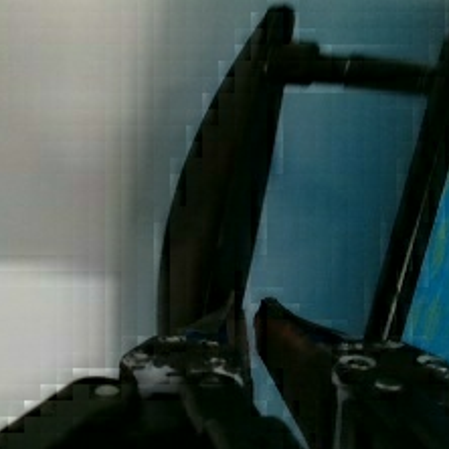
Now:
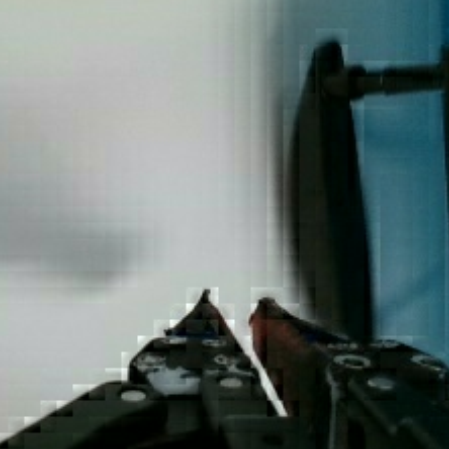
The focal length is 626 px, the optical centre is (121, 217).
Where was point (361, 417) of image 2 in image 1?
on the gripper
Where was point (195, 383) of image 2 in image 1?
on the gripper
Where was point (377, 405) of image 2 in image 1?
on the gripper
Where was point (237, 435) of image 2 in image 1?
on the gripper
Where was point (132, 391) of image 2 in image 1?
on the gripper
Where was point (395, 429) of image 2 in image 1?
on the gripper
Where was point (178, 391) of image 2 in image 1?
on the gripper
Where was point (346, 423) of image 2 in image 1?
on the gripper
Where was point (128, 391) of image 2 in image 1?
on the gripper
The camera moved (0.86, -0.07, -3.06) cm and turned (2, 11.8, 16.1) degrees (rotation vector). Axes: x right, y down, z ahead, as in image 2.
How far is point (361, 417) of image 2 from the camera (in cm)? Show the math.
In image 1: it moves with the camera, so can't triangulate
Estimated depth ≈ 11.9 cm
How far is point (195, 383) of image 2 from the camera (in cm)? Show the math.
In image 1: it moves with the camera, so can't triangulate
Estimated depth ≈ 11.3 cm
